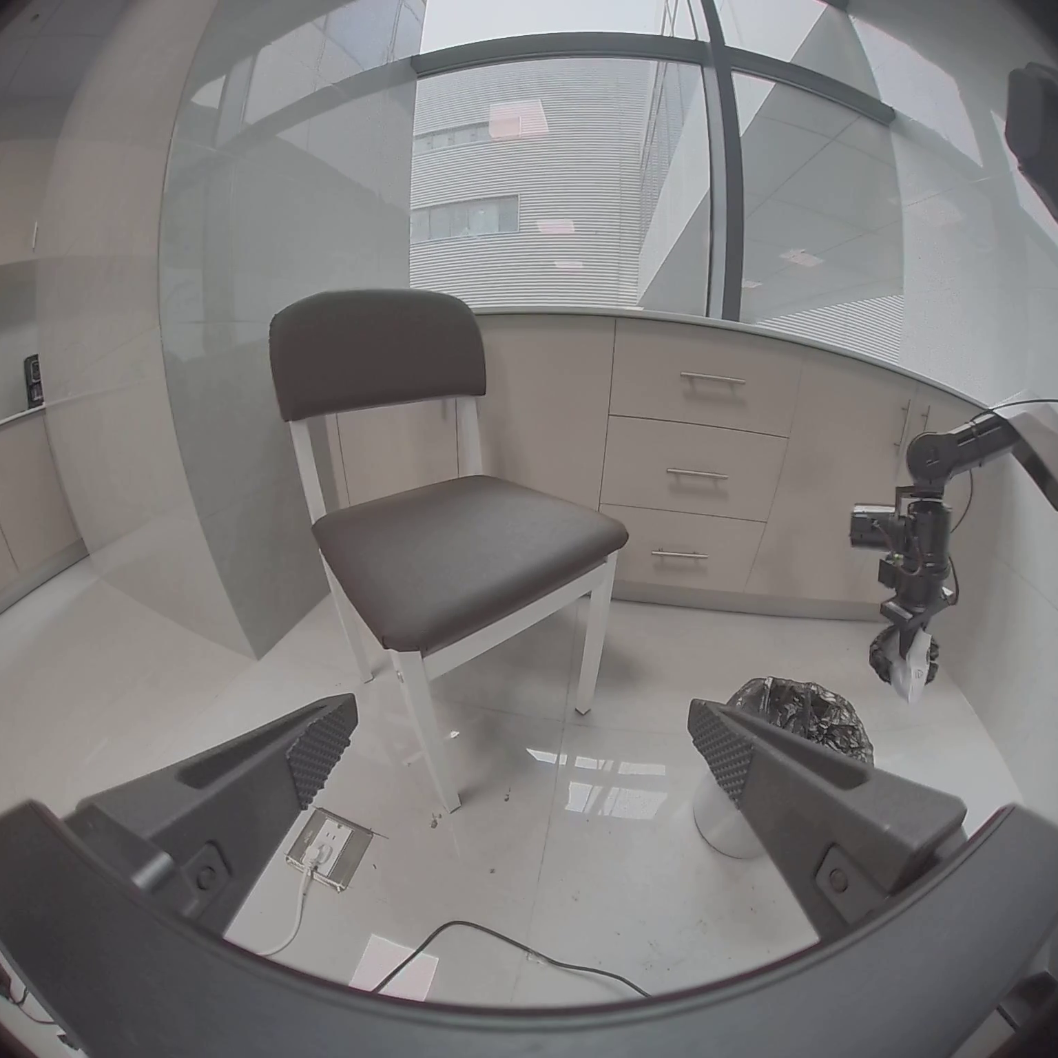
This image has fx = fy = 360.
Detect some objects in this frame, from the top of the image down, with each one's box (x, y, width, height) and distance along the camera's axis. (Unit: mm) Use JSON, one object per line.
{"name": "brown chair", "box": [270, 290, 357, 521], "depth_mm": 386}
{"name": "beige drawer cabinet", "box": [610, 320, 192, 117], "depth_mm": 698}
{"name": "beige drawer cabinet", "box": [601, 416, 185, 105], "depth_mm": 825}
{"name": "beige drawer cabinet", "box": [601, 504, 163, 88], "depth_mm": 907}
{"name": "trash can", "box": [693, 677, 180, 182], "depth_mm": 421}

